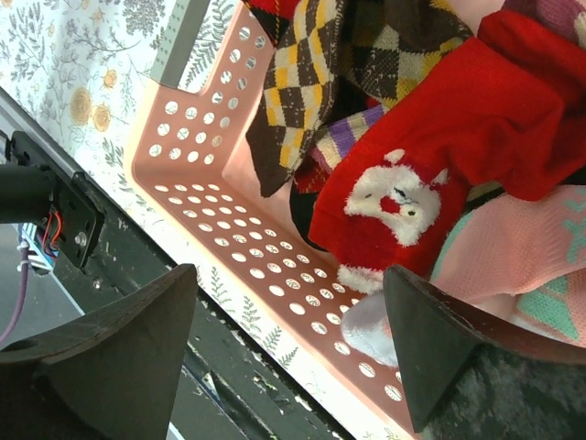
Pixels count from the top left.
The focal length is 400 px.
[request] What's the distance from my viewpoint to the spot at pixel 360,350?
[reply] Close to 0.180 m.
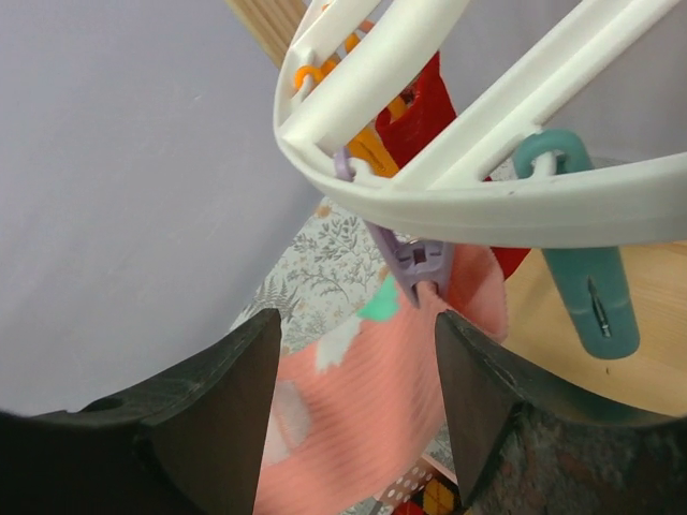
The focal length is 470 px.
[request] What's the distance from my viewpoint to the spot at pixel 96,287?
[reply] Close to 0.730 m.
